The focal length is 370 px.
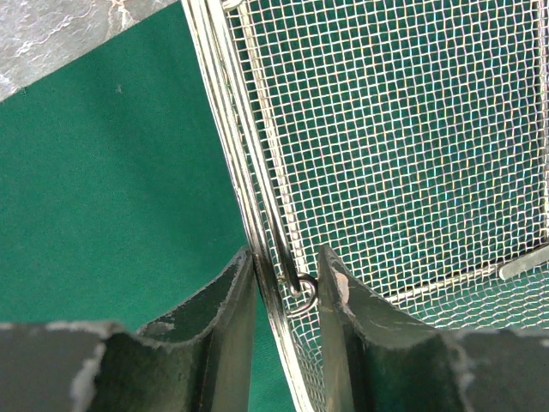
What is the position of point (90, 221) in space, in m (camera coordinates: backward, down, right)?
(-0.187, 0.007, -0.091)

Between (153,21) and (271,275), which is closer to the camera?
(271,275)

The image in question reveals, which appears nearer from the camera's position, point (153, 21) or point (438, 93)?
point (153, 21)

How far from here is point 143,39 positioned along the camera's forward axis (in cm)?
17.1

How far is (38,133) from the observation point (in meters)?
0.175

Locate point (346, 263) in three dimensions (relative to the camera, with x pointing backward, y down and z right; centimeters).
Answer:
(-20.5, 3.2, 4.1)

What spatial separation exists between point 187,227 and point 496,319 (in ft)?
0.643

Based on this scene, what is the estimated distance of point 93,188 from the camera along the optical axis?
18.3 cm

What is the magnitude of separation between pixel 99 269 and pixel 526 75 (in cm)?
25.0

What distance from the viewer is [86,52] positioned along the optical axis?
170 mm

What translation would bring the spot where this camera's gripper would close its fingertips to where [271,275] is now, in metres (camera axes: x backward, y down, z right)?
(0.018, 0.005, -0.006)

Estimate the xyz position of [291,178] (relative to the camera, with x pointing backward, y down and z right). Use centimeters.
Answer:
(-19.0, -1.4, 0.9)

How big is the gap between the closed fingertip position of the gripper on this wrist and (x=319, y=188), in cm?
5.4

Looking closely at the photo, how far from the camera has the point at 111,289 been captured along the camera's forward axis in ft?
0.644

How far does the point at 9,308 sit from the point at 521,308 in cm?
29.2

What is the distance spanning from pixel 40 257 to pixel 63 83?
85 mm

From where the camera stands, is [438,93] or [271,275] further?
[438,93]

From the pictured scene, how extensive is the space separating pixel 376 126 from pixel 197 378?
0.544ft

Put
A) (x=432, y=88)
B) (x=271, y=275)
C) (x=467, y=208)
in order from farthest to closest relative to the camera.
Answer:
(x=467, y=208) → (x=432, y=88) → (x=271, y=275)

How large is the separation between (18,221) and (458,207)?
0.230m

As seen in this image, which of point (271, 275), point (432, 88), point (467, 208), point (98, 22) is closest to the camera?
point (271, 275)

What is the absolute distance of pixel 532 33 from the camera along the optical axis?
188 millimetres

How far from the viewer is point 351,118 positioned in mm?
188

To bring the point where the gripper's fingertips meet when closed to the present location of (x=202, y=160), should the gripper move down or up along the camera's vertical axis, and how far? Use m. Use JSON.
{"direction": "up", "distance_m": 0.041}

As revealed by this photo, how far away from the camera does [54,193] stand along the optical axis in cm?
18.2

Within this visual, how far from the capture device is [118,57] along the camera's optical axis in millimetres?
172

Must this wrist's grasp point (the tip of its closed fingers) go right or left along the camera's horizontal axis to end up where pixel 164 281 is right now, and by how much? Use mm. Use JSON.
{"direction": "left", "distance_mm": 63}
